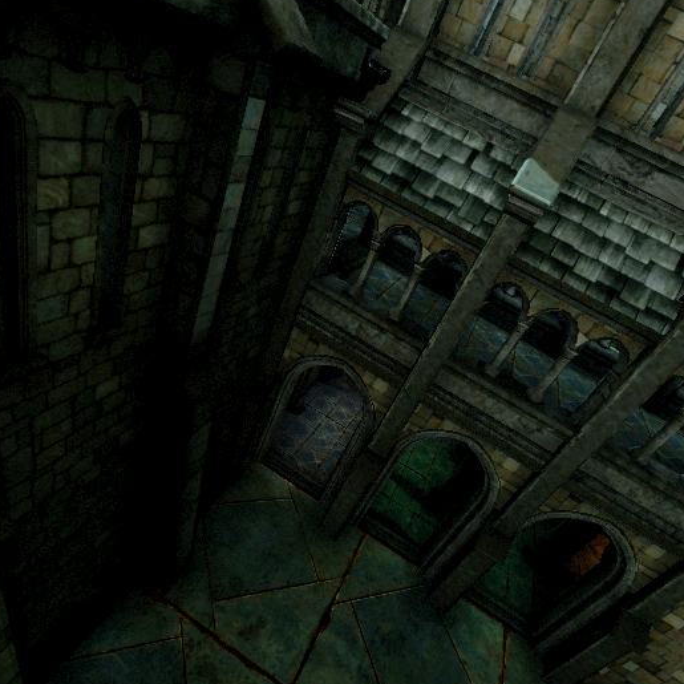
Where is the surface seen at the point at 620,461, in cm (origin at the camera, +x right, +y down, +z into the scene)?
(519, 222, 757)

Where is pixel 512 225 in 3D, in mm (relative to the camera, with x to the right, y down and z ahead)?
(2788, -1909, 6786)

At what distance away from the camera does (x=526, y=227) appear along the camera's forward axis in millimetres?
6706

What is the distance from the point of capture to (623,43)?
20.7 feet

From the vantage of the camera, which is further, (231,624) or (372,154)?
(231,624)

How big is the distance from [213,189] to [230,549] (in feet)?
27.3

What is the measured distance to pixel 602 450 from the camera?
7.65m

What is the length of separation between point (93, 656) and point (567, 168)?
453 inches

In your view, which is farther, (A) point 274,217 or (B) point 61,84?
(A) point 274,217

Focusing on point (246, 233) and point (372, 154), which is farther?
point (372, 154)

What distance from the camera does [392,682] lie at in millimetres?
8852

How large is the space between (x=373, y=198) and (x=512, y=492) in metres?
6.76

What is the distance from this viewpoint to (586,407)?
7828 millimetres

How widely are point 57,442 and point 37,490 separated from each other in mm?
674

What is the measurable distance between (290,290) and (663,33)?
7579 mm

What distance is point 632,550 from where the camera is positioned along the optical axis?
27.3 feet

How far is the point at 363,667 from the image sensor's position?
8.89 metres

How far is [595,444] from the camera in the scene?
754 centimetres

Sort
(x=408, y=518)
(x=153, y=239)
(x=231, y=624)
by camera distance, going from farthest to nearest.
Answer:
(x=408, y=518) > (x=231, y=624) > (x=153, y=239)

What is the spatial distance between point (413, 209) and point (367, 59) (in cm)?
238

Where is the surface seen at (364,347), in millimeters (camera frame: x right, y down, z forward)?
(498, 114, 9002)

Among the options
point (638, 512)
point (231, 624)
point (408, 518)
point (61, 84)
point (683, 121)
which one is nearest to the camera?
point (61, 84)

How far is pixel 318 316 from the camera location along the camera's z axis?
924 cm
